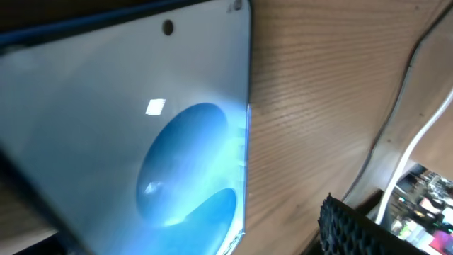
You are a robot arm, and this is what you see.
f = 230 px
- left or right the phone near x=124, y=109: Left.
